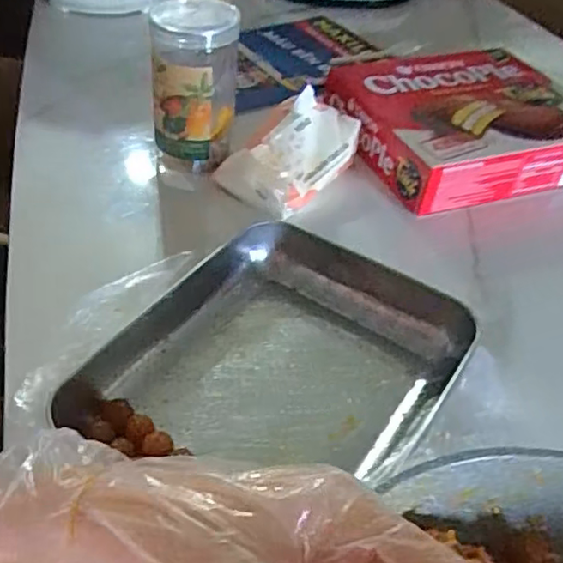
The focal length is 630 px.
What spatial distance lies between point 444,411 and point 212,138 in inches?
14.35

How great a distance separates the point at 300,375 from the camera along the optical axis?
46.2cm

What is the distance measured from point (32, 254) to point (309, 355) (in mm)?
337

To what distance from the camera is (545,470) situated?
0.351 metres

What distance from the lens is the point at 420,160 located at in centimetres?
61.6

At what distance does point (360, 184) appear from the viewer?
66.6 centimetres

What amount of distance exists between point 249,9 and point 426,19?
29.8 centimetres

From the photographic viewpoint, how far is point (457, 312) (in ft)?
1.538

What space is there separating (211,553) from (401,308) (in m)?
0.316

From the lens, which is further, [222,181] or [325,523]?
[222,181]

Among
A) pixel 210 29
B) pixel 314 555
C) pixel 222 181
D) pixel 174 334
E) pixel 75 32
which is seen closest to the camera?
pixel 314 555

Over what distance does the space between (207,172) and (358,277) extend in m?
0.221

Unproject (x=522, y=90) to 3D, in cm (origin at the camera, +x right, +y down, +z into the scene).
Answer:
(26.1, -21.1, 71.6)

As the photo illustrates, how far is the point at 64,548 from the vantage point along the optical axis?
0.227 metres

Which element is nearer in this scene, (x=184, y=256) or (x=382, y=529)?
(x=382, y=529)

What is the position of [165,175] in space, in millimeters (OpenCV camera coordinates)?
(-122, -111, 640)

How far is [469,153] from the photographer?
2.004ft

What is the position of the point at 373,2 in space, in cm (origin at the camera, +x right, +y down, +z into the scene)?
(14.8, -45.8, 103.4)

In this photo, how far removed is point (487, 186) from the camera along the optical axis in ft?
2.098

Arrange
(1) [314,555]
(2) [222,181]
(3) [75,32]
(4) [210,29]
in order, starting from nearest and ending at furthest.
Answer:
(1) [314,555] → (4) [210,29] → (2) [222,181] → (3) [75,32]

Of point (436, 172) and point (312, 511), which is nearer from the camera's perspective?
point (312, 511)

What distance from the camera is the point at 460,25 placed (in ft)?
3.465
